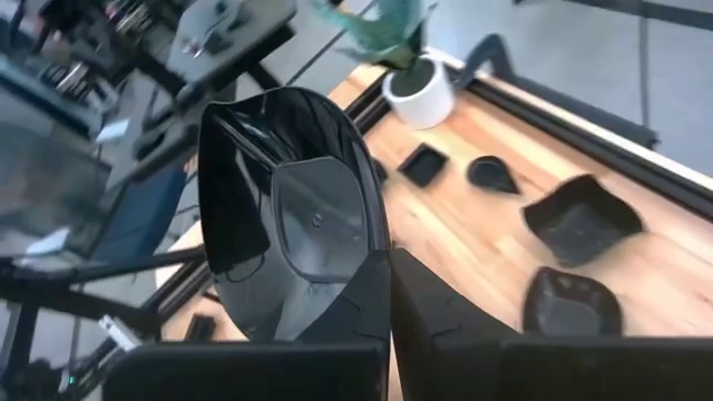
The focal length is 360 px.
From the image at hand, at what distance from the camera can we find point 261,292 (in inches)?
5.41

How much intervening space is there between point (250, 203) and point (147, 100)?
48.33 inches

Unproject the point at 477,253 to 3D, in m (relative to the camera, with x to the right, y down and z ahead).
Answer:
(0.154, 0.062, 0.449)

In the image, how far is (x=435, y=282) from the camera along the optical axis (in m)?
0.081

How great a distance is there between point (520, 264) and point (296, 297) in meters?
0.358

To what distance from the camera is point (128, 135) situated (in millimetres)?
1125

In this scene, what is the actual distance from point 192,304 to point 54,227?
1.466 m

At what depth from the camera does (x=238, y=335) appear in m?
0.591

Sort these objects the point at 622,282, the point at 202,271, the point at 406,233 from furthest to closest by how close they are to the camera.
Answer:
the point at 202,271
the point at 406,233
the point at 622,282

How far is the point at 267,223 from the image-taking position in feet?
0.479

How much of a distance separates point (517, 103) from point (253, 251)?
0.480 metres

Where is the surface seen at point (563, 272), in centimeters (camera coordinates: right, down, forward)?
(21.6, 7.1, 37.0)

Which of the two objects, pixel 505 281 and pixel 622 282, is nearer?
pixel 622 282

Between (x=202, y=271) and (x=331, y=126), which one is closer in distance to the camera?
(x=331, y=126)

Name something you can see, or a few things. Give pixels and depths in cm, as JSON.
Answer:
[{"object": "shiny black plate", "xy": [292, 212], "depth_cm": 14.3}, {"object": "green plant", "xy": [414, 82], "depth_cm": 55.5}]

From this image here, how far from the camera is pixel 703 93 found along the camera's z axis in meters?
1.181

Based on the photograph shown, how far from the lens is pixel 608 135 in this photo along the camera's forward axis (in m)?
0.419

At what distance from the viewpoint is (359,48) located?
49.5cm
